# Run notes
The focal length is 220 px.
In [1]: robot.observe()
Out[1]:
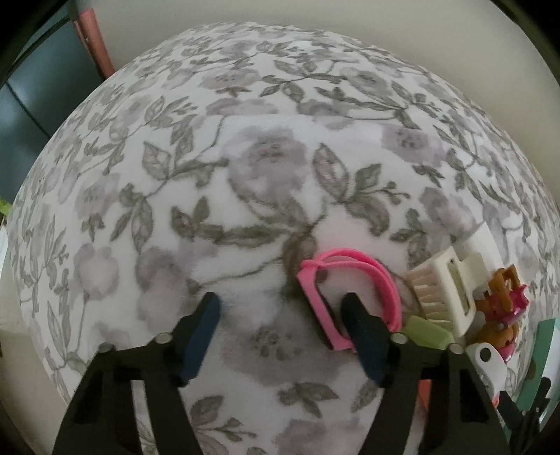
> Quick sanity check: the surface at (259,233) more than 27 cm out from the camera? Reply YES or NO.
NO
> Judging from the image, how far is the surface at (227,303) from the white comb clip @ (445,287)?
approximately 12.5 cm
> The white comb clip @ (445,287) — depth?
approximately 9.1 cm
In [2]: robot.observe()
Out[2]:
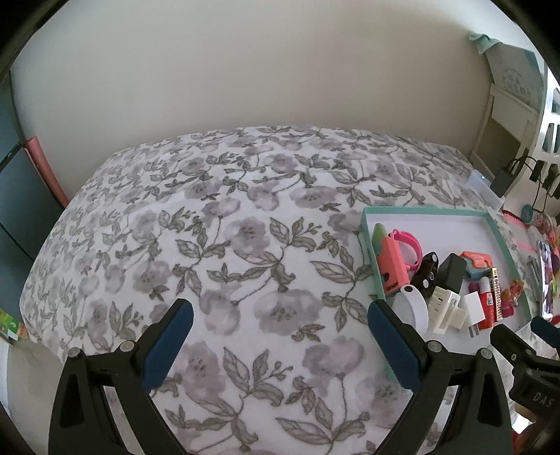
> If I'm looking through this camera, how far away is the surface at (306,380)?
approximately 19.0 cm
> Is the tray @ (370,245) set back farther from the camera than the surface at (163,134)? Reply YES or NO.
NO
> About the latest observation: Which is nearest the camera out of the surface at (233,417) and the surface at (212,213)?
the surface at (233,417)
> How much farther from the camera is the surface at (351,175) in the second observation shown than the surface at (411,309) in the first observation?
26.3 cm
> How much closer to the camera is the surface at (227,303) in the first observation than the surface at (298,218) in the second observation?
20.7 cm
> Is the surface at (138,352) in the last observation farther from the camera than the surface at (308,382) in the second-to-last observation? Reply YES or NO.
NO
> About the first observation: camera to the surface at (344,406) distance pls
approximately 9.7 cm
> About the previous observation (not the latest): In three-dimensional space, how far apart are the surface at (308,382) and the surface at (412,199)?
approximately 14.5 cm
